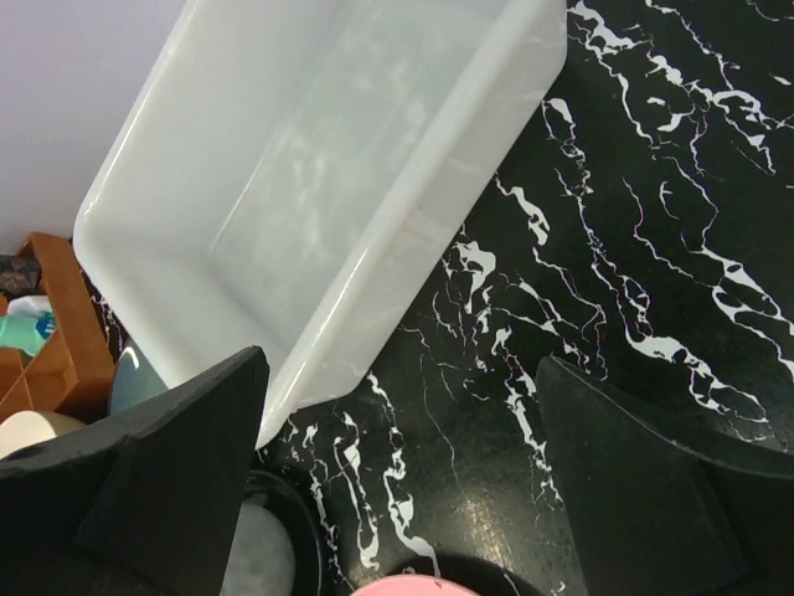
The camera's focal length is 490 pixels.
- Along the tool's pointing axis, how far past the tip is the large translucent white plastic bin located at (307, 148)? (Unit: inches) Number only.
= 13.7
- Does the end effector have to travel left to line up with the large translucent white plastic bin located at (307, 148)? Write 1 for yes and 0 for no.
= 1
